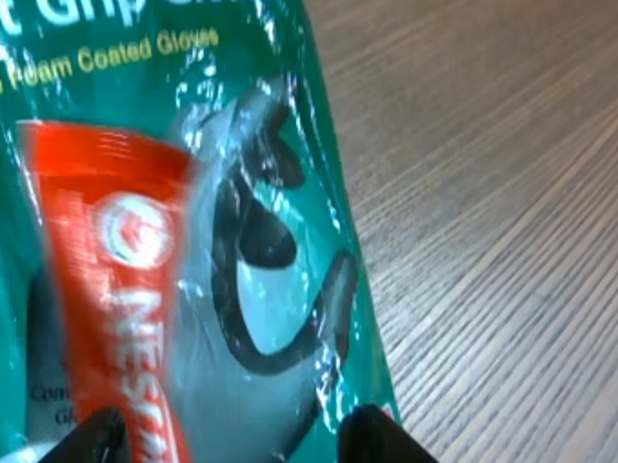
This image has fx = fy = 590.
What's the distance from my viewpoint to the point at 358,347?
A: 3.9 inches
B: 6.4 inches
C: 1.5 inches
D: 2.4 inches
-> B
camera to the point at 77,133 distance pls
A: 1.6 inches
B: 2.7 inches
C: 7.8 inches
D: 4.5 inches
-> D
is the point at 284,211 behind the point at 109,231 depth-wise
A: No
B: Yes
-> B
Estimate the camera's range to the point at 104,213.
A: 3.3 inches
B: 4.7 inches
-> B
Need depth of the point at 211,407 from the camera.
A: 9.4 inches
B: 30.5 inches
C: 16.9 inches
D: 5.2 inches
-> D
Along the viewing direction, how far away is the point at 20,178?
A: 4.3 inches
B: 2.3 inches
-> A
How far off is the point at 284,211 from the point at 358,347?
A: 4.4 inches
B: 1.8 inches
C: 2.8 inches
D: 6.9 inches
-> B
